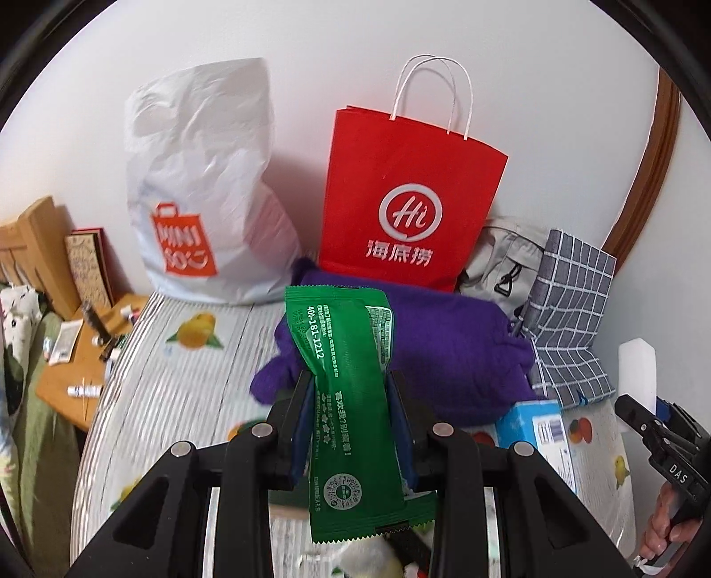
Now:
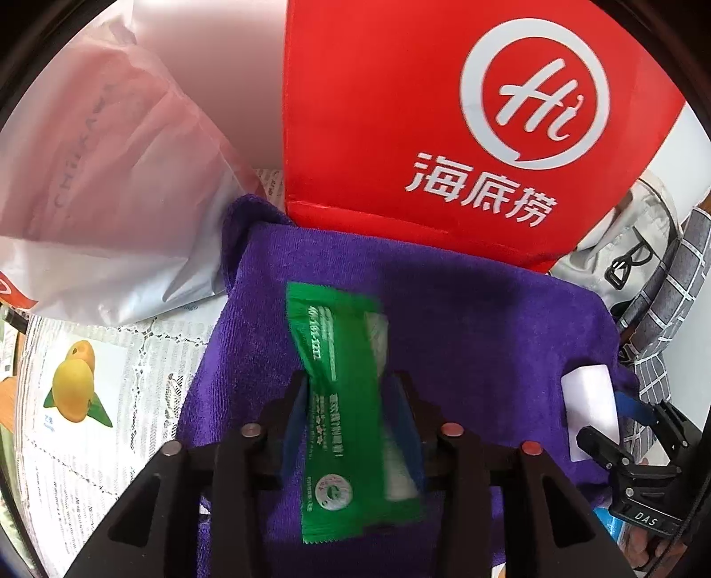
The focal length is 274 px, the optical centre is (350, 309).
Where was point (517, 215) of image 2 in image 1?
[415, 261]
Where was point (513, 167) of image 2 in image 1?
[404, 241]
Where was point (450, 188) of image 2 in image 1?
[382, 253]
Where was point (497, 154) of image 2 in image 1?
[396, 237]
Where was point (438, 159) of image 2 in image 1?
[376, 242]
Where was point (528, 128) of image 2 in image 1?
[406, 225]
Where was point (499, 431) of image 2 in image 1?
[420, 361]
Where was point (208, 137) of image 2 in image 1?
[292, 231]
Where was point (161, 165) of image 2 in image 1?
[281, 239]
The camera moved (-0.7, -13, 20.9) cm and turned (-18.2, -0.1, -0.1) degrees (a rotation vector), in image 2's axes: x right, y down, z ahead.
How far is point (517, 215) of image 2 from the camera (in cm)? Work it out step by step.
Match in image 1: (415, 261)
Lens distortion: too large to triangulate
Estimated depth: about 13.9 cm
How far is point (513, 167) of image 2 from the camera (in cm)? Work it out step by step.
Match in image 1: (404, 241)
Lens distortion: too large to triangulate
Estimated depth: about 10.9 cm
